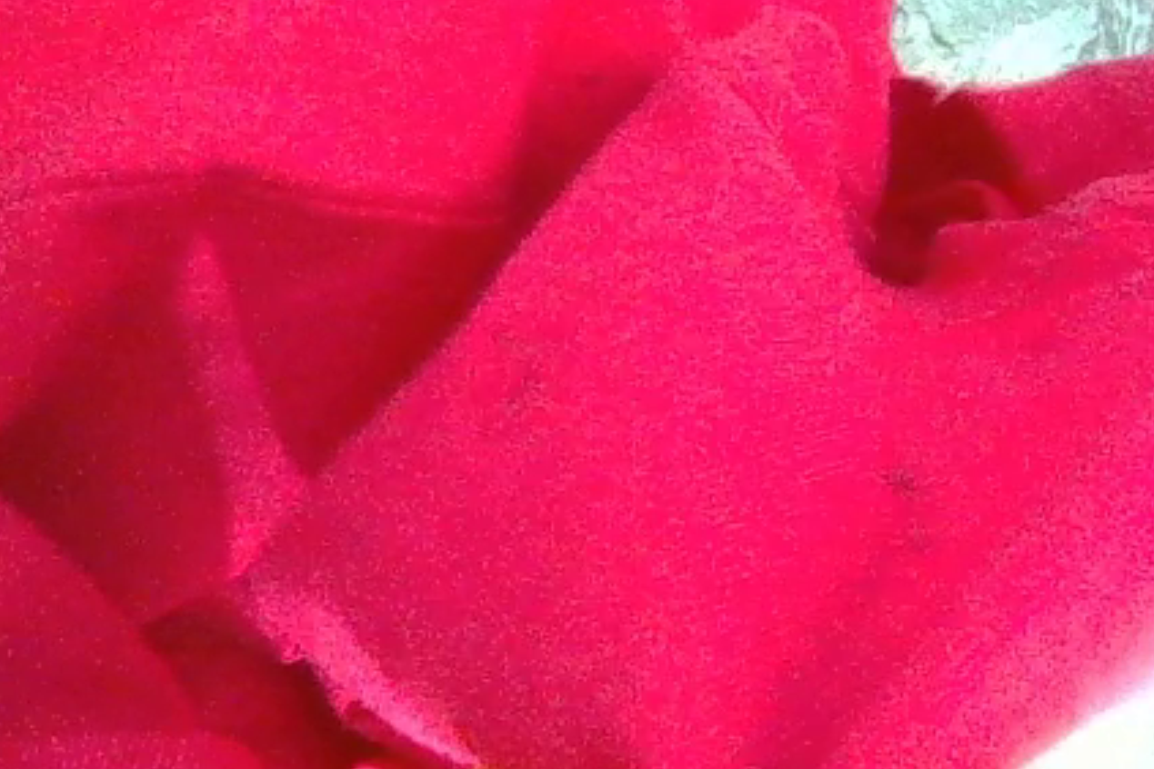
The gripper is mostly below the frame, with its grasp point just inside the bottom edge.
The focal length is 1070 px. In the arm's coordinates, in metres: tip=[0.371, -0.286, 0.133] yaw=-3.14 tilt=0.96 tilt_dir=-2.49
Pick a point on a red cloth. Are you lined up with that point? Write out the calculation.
Red cloth: pixel (702, 519)
Going straight down, the gripper lands at: (155, 611)
Offset right in the image: about -0.009 m (as if seen from straight overhead; perspective puts the point's pixel right of the landing spot)
Offset up in the image: about 0.021 m
Image right, in the arm's axes = (cos(yaw), sin(yaw)) = (cos(-3.14), sin(-3.14)) = (-1.000, -0.002)
Image up, in the arm's axes = (-sin(yaw), cos(yaw)) = (0.002, -1.000)
Move = offset right * image right + offset up * image up = -0.009 * (-1.000, -0.002) + 0.021 * (0.002, -1.000) = (0.009, -0.021) m
New position = tip + move = (0.371, -0.286) + (0.009, -0.021) = (0.380, -0.307) m
Length of the move = sqrt(0.009^2 + (-0.021)^2) = 0.023 m
Lined up (within 0.02 m)? 0.023 >= 0.02, so no
